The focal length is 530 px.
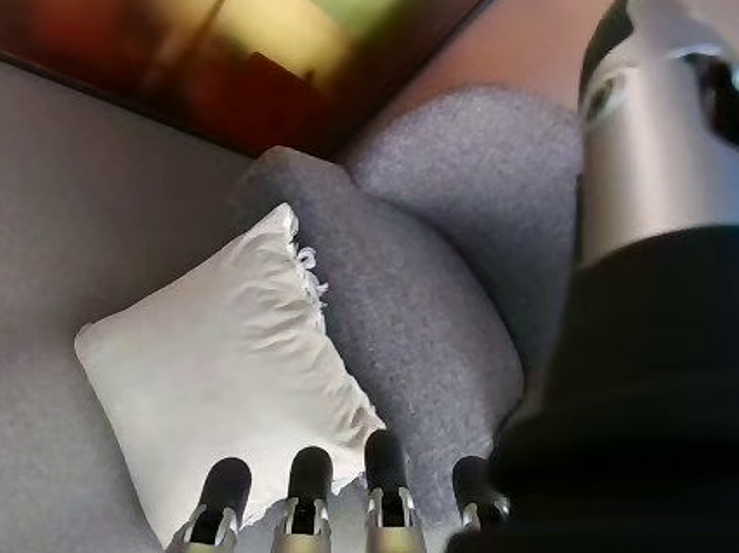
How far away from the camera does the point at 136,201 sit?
1163 mm

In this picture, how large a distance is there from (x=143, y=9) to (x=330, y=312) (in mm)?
851

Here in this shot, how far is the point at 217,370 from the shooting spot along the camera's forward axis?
68.5cm

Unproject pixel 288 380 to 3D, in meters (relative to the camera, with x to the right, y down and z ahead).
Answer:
(-0.103, 0.134, 0.676)

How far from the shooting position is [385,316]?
0.811 metres

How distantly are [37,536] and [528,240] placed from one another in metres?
1.083

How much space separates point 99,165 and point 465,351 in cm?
85.3

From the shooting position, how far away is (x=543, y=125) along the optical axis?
116.7 centimetres

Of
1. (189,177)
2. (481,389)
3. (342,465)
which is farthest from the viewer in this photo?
(189,177)

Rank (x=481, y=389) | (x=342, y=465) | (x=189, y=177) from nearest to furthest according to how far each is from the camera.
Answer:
1. (x=342, y=465)
2. (x=481, y=389)
3. (x=189, y=177)

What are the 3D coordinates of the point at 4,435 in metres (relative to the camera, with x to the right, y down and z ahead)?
(-0.502, 0.219, 0.699)

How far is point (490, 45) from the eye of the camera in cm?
156.0

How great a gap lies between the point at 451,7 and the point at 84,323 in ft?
4.185

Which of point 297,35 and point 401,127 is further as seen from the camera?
point 297,35

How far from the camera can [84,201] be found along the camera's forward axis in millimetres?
1051

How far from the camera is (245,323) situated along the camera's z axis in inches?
27.42

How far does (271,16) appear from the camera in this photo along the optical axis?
4.416 ft

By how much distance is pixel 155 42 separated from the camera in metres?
1.265

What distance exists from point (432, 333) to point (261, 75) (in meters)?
0.947

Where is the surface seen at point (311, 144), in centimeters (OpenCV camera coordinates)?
(-18.7, -42.4, 177.4)

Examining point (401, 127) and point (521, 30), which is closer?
point (401, 127)

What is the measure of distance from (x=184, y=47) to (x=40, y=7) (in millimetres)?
305

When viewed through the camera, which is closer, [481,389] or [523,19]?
[481,389]
